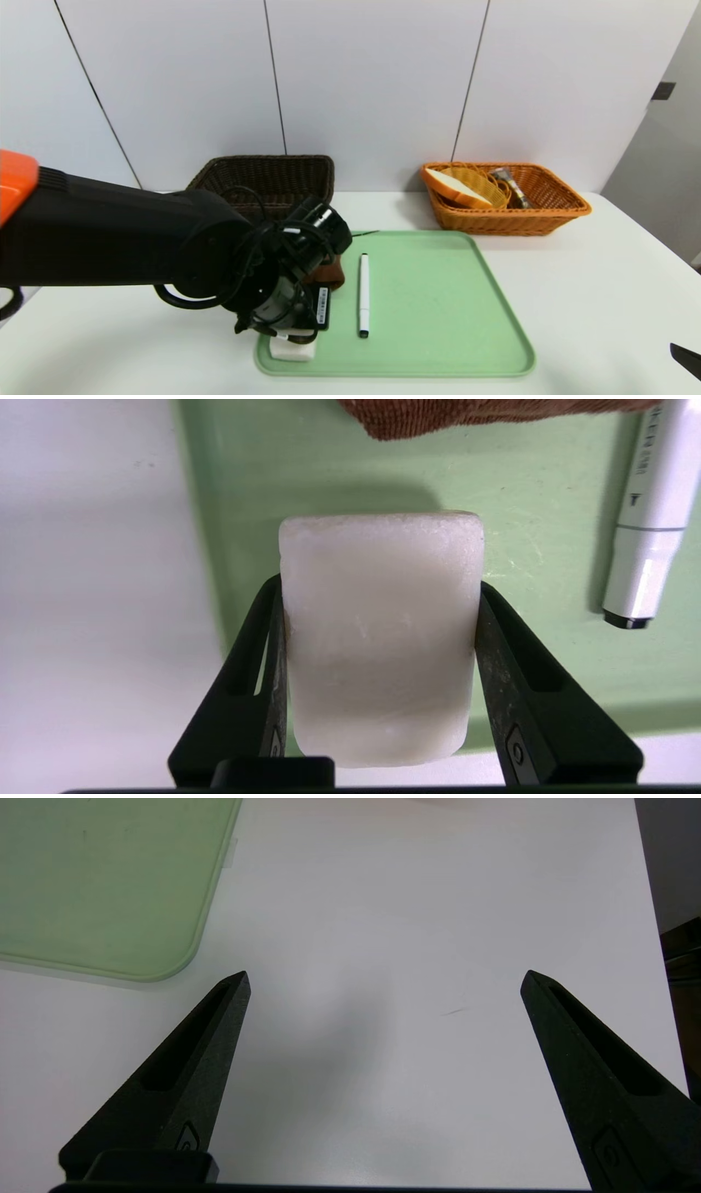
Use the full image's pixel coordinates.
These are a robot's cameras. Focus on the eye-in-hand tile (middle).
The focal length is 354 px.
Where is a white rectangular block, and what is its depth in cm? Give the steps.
Location: (381, 635)
Edges: (380, 514), (386, 767)
Apparent size = sqrt((386 - 380)^2 + (767 - 514)^2) = 253 px
True size: about 8.8 cm
Depth = focal length * true size / apparent size = 354 * 8.8 / 253 = 12.3 cm
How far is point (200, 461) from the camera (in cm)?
11.9
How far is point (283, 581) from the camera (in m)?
0.115
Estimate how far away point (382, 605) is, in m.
0.111
